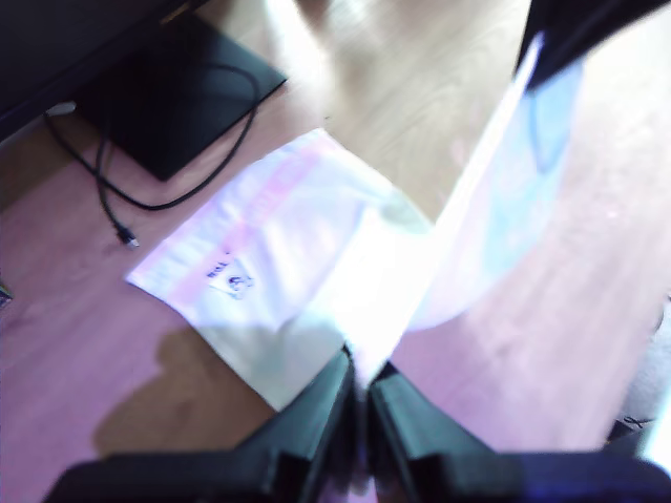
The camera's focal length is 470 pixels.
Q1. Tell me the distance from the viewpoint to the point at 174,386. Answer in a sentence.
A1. The point at 174,386 appears at a camera distance of 38.0cm.

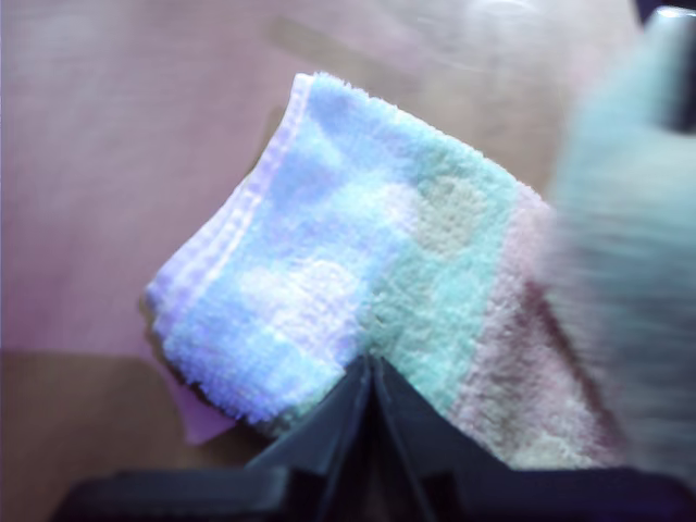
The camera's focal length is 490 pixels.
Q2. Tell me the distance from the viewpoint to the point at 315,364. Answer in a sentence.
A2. The point at 315,364 appears at a camera distance of 12.2cm.

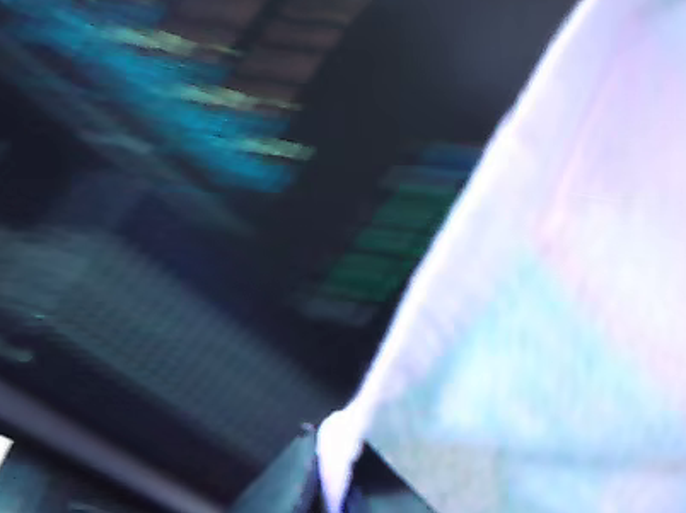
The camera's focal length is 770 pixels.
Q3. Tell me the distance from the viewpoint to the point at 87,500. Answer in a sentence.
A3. The point at 87,500 appears at a camera distance of 37.1cm.

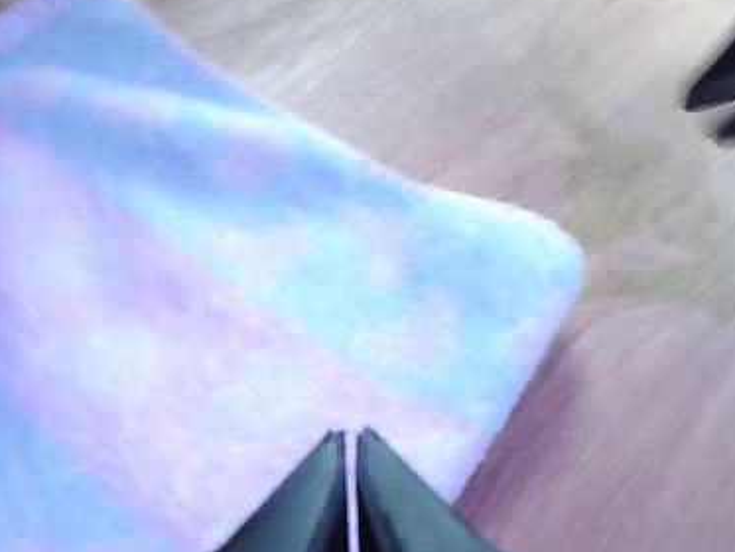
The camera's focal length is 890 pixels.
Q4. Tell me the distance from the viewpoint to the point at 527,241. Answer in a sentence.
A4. The point at 527,241 appears at a camera distance of 33.8cm.

